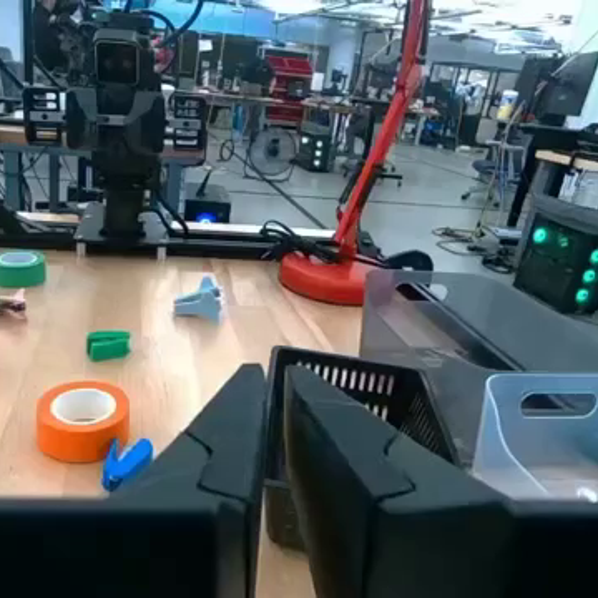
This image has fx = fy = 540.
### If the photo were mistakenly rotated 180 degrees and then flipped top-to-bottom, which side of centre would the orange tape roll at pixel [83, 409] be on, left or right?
Right.

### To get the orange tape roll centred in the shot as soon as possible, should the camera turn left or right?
Left.

